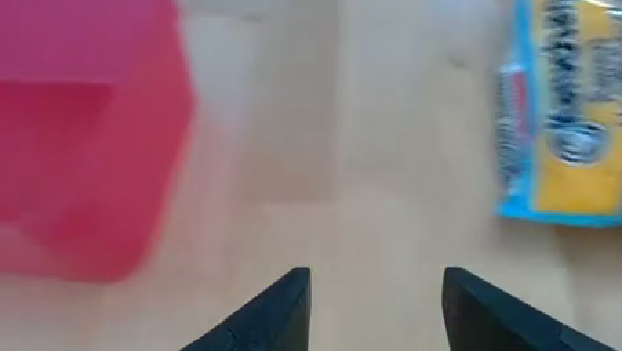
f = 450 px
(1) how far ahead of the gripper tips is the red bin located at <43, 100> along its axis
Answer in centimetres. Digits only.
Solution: 14.6
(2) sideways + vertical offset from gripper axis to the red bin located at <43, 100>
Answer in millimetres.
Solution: 166 left, 28 up
